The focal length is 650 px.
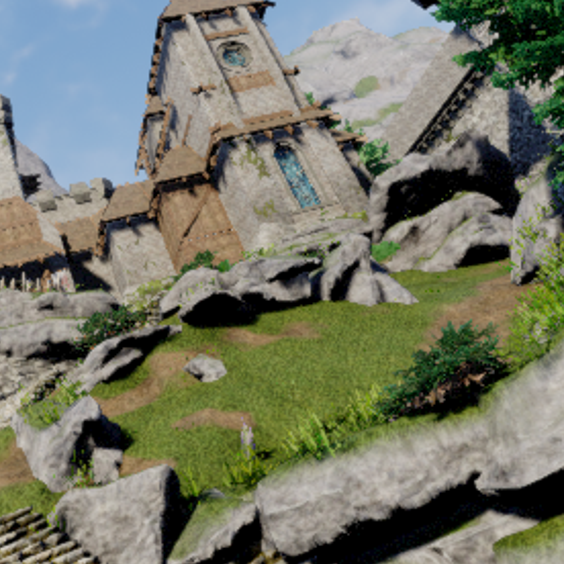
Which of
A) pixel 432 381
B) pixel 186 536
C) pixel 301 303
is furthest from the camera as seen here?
pixel 301 303

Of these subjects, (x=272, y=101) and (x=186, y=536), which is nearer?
(x=186, y=536)

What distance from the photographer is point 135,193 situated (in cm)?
3876

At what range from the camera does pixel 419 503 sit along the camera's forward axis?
1023 cm

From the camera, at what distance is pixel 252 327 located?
21063mm

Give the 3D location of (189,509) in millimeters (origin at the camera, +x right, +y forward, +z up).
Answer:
(-1797, 12382, -4011)

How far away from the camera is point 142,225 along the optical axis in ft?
122

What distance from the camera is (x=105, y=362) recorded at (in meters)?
18.6

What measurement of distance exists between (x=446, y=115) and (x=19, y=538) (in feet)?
124

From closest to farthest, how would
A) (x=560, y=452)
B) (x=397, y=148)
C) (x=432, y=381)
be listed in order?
(x=560, y=452) < (x=432, y=381) < (x=397, y=148)

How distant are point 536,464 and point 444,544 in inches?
74.9

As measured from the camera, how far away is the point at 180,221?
34492 millimetres

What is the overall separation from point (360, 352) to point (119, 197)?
23753mm

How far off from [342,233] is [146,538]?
20.6 meters

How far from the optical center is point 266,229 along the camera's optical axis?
31675 mm

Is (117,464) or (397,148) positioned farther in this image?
(397,148)

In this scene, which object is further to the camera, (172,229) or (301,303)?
(172,229)

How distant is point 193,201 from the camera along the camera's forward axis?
116ft

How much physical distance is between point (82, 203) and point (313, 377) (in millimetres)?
39851

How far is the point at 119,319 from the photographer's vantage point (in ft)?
63.1

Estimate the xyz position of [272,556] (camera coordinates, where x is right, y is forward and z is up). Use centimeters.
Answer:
(-31, 1138, -427)

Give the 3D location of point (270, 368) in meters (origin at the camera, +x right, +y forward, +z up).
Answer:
(-0.48, 18.34, -2.21)

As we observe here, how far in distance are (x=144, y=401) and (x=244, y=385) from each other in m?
2.65
